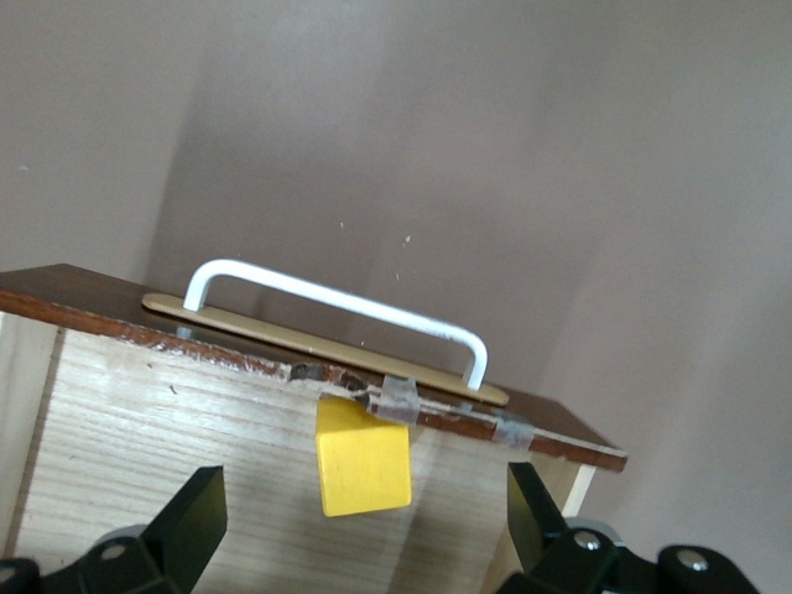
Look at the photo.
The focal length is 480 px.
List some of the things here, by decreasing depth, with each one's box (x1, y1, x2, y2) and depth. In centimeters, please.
1. wooden drawer: [0, 266, 626, 593]; 27.6 cm
2. yellow block: [316, 397, 412, 517]; 25.2 cm

